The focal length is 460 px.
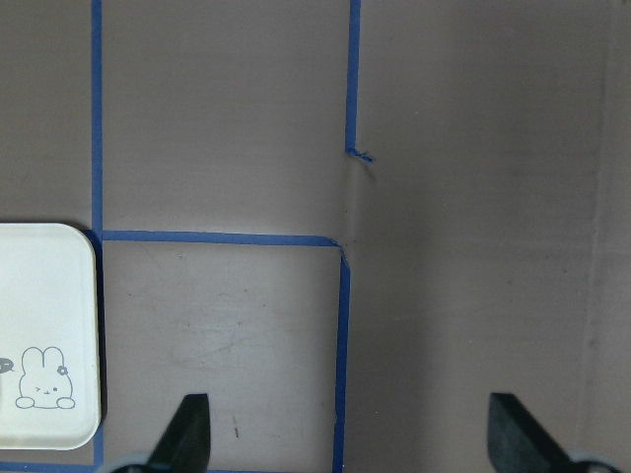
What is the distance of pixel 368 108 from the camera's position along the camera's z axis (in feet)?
1.412

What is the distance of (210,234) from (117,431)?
0.720ft

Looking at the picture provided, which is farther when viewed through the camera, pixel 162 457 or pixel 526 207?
pixel 526 207

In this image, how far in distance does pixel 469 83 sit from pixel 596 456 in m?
0.393

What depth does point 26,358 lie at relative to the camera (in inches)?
17.63

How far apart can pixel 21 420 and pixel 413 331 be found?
39.9cm

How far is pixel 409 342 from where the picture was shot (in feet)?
1.471

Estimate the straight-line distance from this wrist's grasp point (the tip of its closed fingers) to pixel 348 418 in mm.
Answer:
319

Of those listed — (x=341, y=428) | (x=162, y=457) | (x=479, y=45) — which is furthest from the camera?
(x=341, y=428)

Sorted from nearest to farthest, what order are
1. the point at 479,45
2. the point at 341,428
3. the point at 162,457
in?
the point at 162,457, the point at 479,45, the point at 341,428

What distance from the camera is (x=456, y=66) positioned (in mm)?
427

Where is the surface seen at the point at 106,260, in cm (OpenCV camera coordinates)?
(-20.4, 2.1, 44.2)

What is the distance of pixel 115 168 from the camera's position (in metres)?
0.435

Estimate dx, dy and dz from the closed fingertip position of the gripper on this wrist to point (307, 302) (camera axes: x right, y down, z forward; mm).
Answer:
(-23, 4, 285)

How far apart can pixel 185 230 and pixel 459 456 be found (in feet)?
1.158

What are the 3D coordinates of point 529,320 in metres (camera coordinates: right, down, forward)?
(0.207, 0.080, 0.447)

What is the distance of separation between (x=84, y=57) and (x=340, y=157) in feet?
0.843

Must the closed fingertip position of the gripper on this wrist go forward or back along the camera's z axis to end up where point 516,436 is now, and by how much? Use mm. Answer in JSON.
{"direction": "back", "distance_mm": 35}

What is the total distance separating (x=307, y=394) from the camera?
1.485 ft

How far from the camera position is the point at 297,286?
1.456 ft

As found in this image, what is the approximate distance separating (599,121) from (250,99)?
0.330 metres

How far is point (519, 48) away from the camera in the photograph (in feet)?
1.398

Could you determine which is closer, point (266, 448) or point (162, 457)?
point (162, 457)

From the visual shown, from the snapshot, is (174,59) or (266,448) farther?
(266,448)

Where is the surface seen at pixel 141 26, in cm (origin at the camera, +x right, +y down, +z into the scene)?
(-16.4, -19.8, 42.4)

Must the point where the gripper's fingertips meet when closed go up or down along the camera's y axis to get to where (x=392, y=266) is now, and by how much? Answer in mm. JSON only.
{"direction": "up", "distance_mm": 30}

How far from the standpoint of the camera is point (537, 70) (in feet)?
1.403
